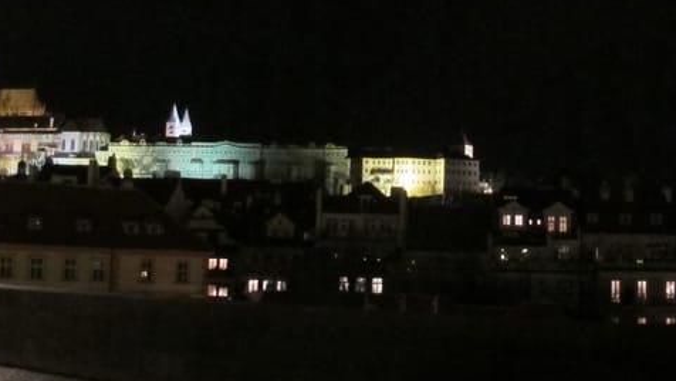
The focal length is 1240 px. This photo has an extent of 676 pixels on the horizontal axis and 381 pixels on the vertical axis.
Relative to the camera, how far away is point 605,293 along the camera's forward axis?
2957 inches

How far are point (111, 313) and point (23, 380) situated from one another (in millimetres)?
1352

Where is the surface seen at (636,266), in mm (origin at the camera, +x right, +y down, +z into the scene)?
(18387, 4687, 75147)

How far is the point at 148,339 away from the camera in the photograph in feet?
44.4

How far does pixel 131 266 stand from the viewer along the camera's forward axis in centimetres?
6400

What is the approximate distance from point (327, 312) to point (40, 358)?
6.02m

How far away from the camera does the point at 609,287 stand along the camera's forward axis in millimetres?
75219

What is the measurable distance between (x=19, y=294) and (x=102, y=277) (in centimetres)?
4801

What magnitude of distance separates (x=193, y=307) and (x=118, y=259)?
52.2m

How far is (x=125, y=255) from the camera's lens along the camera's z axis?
64.1 m

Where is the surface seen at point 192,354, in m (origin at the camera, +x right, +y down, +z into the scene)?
(-1.48, 1.68, 12.82)

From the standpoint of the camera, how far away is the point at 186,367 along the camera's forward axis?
12.9m

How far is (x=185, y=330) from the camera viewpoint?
42.7ft

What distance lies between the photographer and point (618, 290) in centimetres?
7432

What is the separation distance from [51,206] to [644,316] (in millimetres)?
33245

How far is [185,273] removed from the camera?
65.2 meters

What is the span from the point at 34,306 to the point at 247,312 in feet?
16.7

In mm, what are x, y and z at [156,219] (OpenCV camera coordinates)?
(-9648, 1548, 66870)
